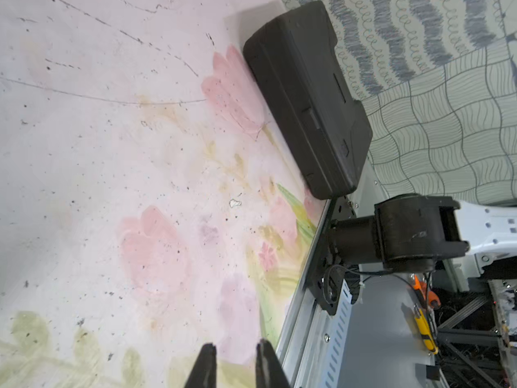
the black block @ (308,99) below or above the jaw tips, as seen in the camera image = above
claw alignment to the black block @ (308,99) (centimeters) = right by 9; up by 4
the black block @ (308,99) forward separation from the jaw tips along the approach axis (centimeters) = 29
